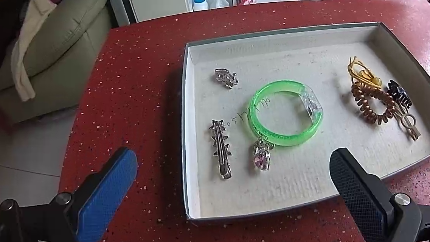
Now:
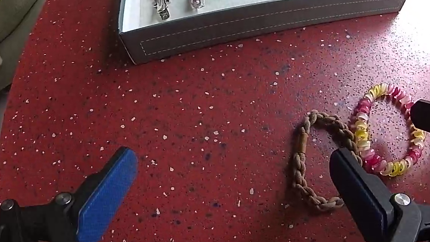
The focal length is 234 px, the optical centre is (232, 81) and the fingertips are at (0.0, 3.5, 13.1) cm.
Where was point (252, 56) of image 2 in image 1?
[309, 229]
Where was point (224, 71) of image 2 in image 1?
out of view
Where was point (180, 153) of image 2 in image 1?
out of view
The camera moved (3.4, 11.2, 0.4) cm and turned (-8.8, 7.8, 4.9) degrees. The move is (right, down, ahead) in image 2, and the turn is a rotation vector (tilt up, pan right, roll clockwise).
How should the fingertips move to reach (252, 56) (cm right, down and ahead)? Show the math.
Match in image 1: (309, 229)
Lens distortion: too large to triangulate
Depth ≈ 17.9 cm
Right of the camera = (x - centre x) * depth / focal length = (252 - 232) * 17.9 / 234 = 1.5 cm
Down from the camera = (y - centre y) * depth / focal length = (56 - 81) * 17.9 / 234 = -1.9 cm
From the fingertips = (right, down, depth) - fingertips = (1.5, -1.9, 17.9) - (0.0, 3.5, 13.1) = (1.5, -5.4, 4.8) cm
Between the fingers? no
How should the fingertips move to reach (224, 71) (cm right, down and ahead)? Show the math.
Match in image 1: out of view, so can't triangulate
Depth ≈ 17.1 cm
Right of the camera = (x - centre x) * depth / focal length = (224 - 232) * 17.1 / 234 = -0.6 cm
Down from the camera = (y - centre y) * depth / focal length = (71 - 81) * 17.1 / 234 = -0.7 cm
From the fingertips = (right, down, depth) - fingertips = (-0.6, -0.7, 17.1) - (0.0, 3.5, 13.1) = (-0.6, -4.2, 4.0) cm
Between the fingers? no
